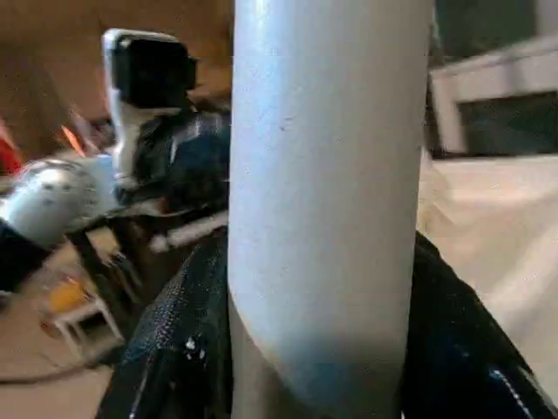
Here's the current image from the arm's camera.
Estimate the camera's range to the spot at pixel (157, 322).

6.6 cm

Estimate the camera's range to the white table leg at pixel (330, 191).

6.3 cm

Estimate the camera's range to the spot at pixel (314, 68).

6.2 cm

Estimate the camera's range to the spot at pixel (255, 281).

6.8 cm

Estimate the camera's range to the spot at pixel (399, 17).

6.1 cm

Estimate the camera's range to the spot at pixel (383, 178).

6.4 cm

